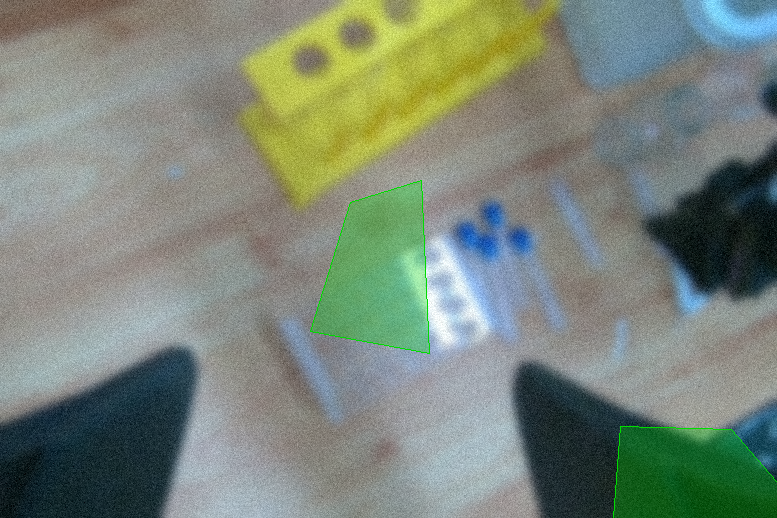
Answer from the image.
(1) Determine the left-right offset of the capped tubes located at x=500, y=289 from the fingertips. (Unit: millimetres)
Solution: 108 to the right
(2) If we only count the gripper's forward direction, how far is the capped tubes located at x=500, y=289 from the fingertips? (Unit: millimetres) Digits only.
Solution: 194
